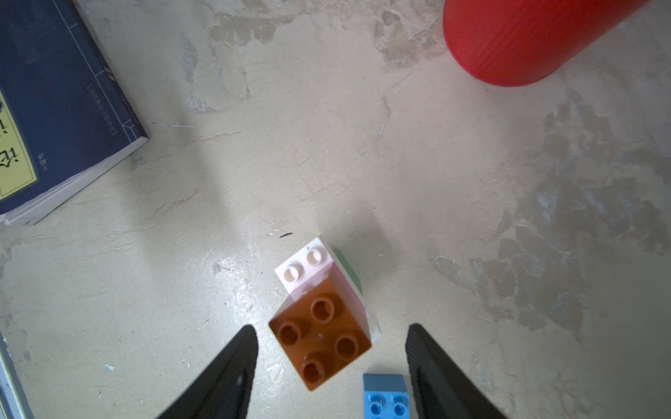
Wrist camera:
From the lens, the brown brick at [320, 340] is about 9.5 cm away.
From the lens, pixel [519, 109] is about 19.3 cm away.
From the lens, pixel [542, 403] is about 18.0 cm away.
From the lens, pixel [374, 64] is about 20.1 cm away.
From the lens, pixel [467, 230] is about 19.0 cm away.
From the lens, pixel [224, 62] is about 20.9 cm away.
